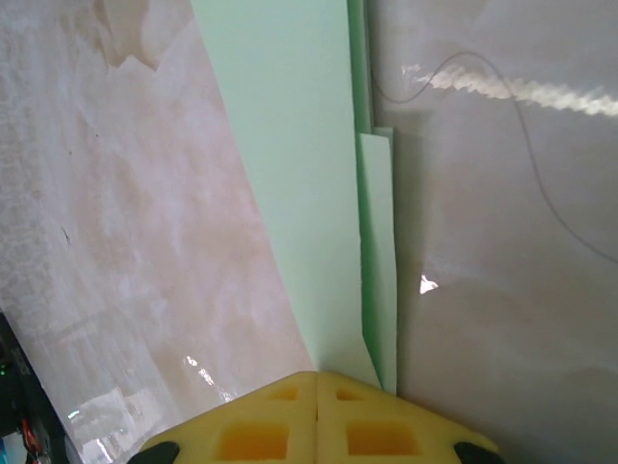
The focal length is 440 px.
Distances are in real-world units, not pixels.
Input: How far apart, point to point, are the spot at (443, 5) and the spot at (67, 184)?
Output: They're about 18.8 cm apart.
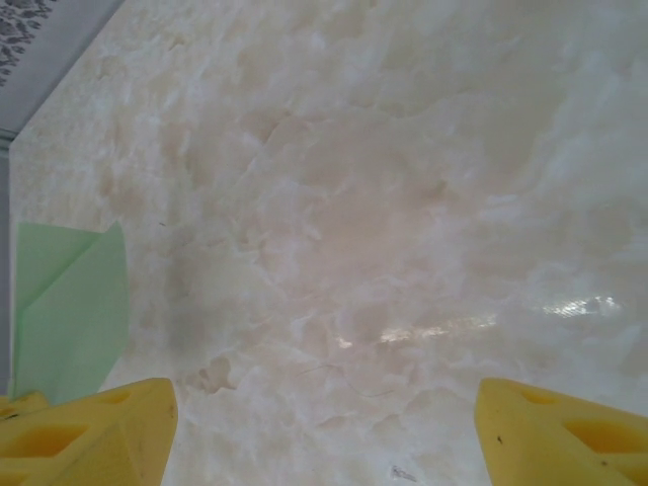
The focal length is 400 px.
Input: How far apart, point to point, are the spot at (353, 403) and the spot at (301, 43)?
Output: They're about 24.2 cm apart.
